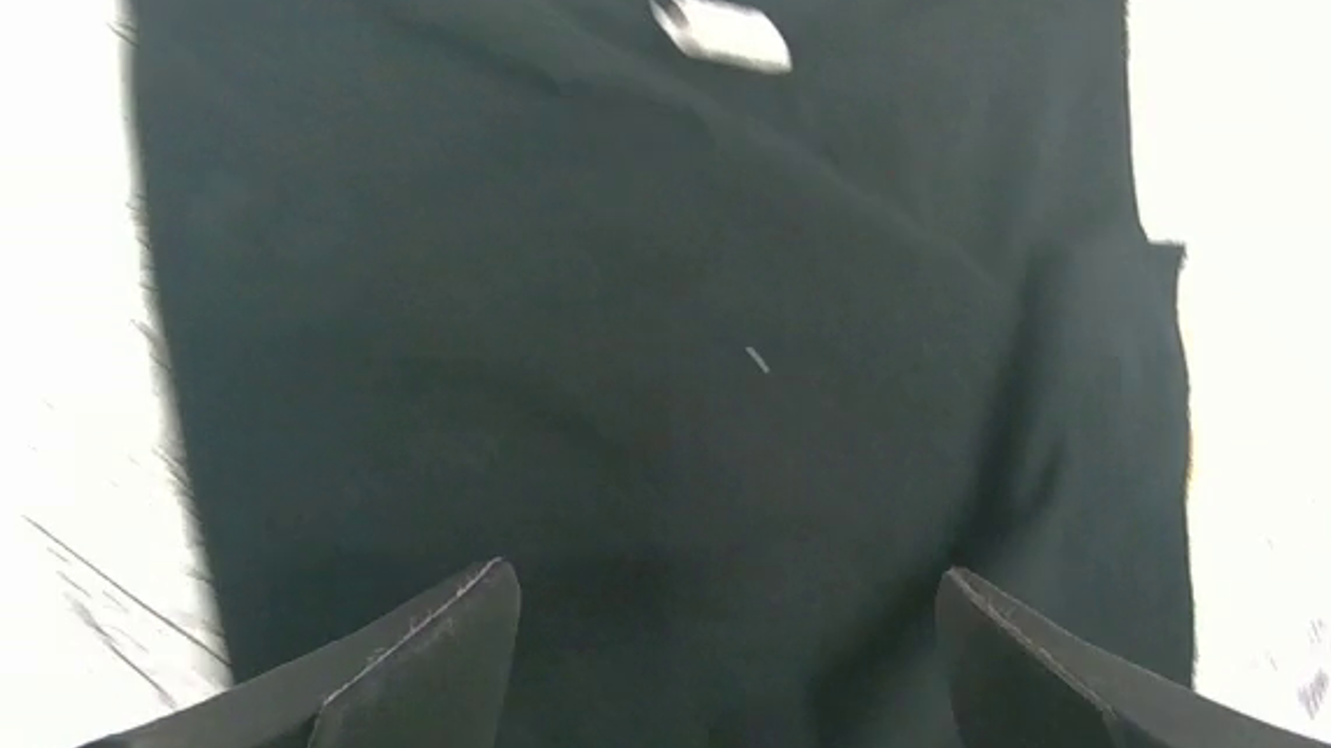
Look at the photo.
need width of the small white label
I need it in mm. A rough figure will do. 14mm
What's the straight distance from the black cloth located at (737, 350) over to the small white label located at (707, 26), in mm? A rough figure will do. 76mm
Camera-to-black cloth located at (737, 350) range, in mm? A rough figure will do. 212mm
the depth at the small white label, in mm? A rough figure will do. 212mm
